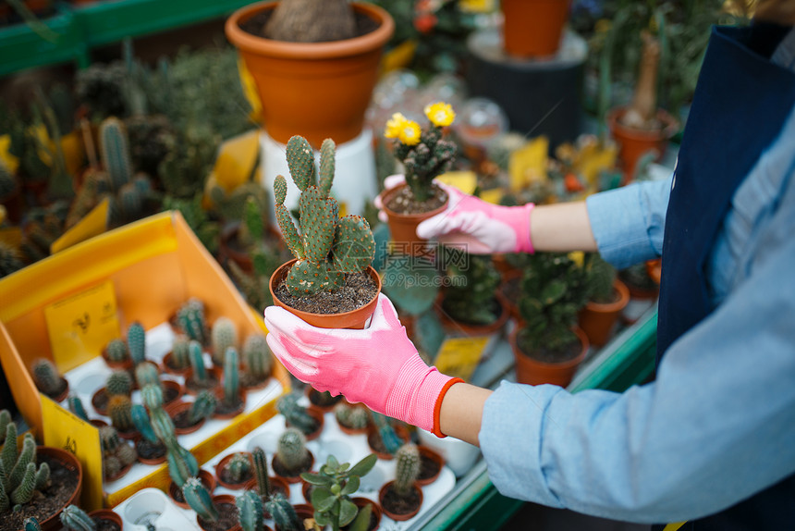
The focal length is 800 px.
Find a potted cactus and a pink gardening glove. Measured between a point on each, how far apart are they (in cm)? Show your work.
Potted cactus: pixel (324, 247), depth ≈ 72.7 cm
Pink gardening glove: pixel (361, 364), depth ≈ 74.7 cm
Gap across the image ≈ 11.4 cm
Depth gap = 74.7 − 72.7 = 2.0 cm
Total distance = √(gap across the image² + depth gap²) = √(11.4² + 2.0²) = 11.6 cm
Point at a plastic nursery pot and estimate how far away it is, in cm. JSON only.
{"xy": [328, 318], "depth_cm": 73.1}
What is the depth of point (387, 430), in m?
0.928
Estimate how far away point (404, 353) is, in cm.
75.8
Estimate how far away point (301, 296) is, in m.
0.757
